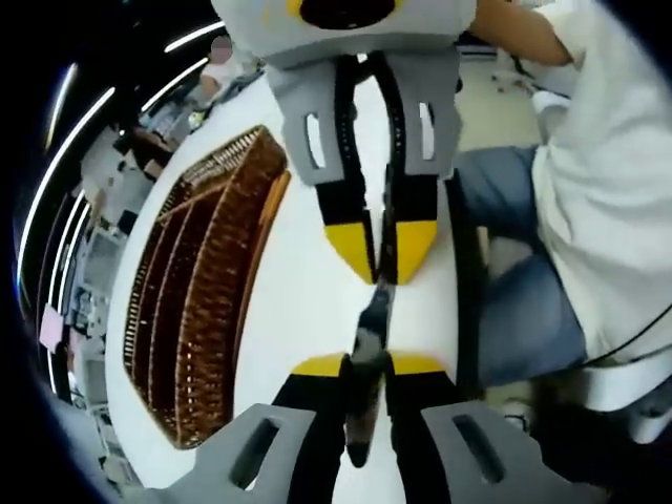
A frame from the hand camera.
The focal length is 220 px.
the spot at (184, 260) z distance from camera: 19.8 centimetres
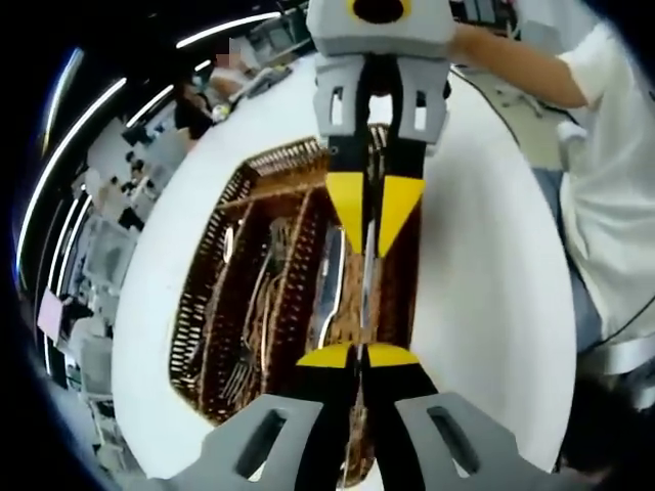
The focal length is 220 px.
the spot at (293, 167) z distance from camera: 25.1 centimetres
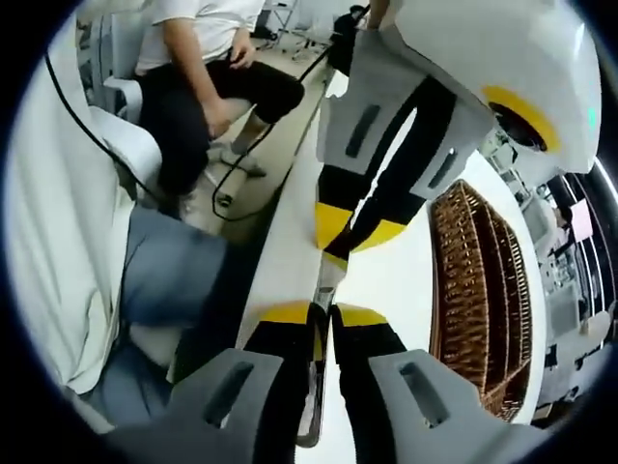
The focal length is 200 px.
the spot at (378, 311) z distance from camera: 14.2 centimetres
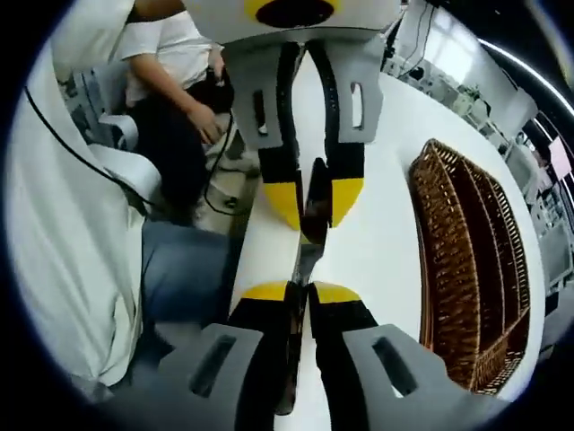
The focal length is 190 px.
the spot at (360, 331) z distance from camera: 5.8 centimetres
